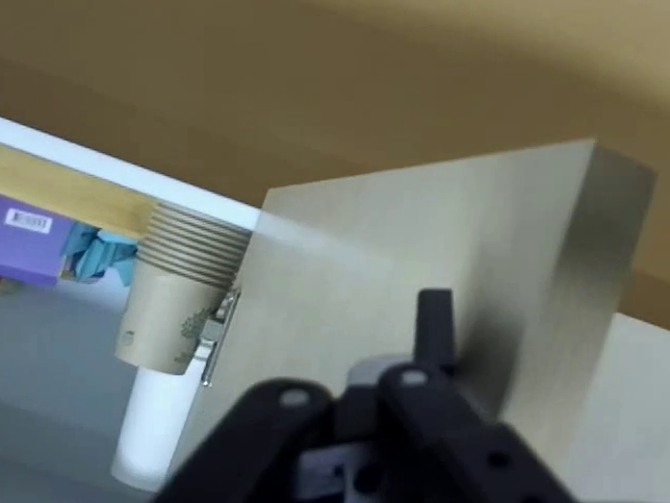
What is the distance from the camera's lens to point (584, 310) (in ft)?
0.51

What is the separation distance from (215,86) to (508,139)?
1.066ft

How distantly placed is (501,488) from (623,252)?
0.276 ft

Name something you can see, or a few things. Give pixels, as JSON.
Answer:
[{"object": "door", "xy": [395, 231]}]

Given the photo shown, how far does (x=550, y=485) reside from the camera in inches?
3.47

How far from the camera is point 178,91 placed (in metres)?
0.84

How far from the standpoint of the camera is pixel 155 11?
0.84 metres

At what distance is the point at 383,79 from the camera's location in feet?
2.79

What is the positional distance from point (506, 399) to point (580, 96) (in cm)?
77.3

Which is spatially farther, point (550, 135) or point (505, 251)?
point (550, 135)

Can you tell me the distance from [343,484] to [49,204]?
532 mm

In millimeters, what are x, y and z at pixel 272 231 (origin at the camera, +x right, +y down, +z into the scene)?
(-36, -12, 461)

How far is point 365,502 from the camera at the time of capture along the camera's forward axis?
119 mm

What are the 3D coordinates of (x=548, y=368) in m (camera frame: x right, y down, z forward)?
(0.044, 0.024, 0.154)

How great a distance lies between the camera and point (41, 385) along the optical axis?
80.1 centimetres

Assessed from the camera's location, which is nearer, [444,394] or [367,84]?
[444,394]

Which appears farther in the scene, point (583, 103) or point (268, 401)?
point (583, 103)

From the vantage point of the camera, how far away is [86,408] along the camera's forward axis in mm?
801
